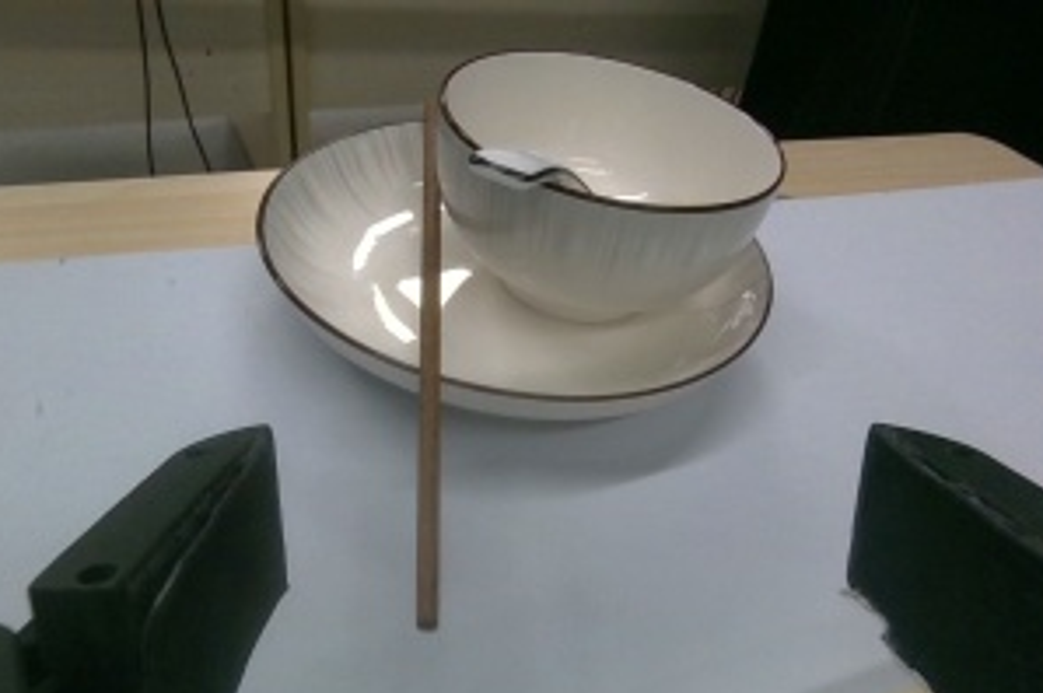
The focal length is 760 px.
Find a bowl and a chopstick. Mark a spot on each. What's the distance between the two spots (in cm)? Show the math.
Bowl: at (610, 253), depth: about 21.9 cm
Chopstick: at (428, 313), depth: about 21.7 cm
Offset in the image plane: about 5.5 cm
Depth offset = 21.9 - 21.7 = 0.2 cm
Straight-line distance = sqrt(offset in the image plane^2 + depth offset^2) = sqrt(5.5^2 + 0.2^2) = 5.5 cm
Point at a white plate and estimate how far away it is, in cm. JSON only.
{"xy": [537, 365], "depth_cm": 25.7}
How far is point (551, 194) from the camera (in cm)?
20.9
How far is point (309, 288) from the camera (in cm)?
25.7
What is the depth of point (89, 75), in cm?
113.1
